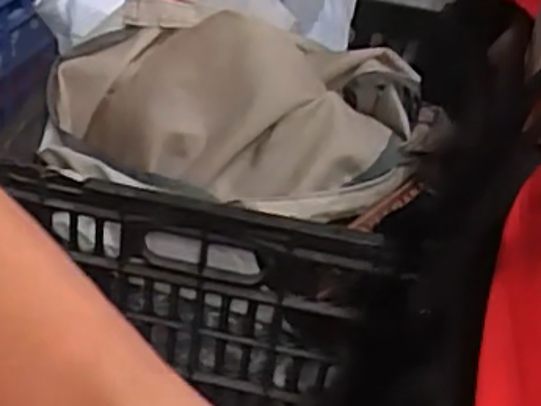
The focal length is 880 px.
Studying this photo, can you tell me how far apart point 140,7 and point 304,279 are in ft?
0.924

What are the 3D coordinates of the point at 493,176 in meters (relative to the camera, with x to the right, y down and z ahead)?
(0.132, -0.016, 0.536)

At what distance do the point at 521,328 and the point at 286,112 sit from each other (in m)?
0.317

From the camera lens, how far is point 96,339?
24.8 centimetres

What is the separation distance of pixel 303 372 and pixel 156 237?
0.166 meters

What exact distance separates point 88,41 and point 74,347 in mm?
535

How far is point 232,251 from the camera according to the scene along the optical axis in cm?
63.8

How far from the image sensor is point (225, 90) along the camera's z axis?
687 mm

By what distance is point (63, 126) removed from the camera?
70.6cm

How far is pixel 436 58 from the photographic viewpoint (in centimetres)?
104.6

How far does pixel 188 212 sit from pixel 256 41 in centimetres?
15.6

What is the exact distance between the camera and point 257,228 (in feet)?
2.015

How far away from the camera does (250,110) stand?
26.82 inches

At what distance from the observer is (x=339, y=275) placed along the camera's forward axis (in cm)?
63.0

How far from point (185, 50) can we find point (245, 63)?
0.159 ft

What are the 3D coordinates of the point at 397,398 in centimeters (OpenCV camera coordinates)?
(6.3, 9.8, 43.9)

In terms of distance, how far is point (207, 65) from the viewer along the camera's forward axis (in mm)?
686

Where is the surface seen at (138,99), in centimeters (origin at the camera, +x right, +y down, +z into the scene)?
(-10.6, -8.3, 69.7)
